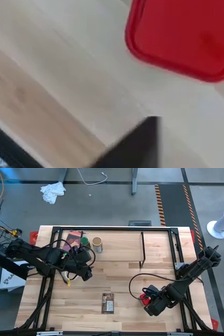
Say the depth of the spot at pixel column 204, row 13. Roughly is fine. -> Roughly 13 centimeters
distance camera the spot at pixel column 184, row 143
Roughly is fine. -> Roughly 24 centimeters
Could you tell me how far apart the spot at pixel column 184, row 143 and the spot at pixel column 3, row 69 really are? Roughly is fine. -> Roughly 14 centimeters
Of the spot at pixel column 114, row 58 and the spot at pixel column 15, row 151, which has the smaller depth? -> The spot at pixel column 114, row 58
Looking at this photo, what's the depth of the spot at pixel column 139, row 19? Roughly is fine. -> Roughly 14 centimeters
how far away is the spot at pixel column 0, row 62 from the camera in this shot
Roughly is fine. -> Roughly 26 centimeters
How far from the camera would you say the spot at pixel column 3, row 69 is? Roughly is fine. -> Roughly 26 centimeters
